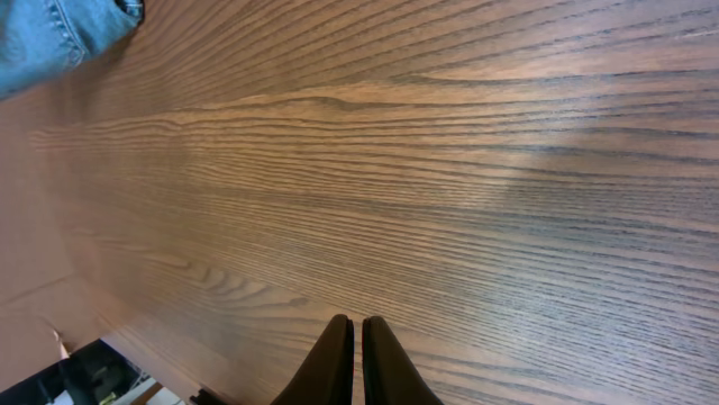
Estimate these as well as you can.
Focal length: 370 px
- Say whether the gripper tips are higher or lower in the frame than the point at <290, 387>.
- Higher.
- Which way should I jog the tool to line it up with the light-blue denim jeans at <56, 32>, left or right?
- Left.
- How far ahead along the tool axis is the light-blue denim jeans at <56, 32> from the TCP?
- 27.1cm.
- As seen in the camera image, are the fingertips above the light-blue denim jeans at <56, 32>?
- No.
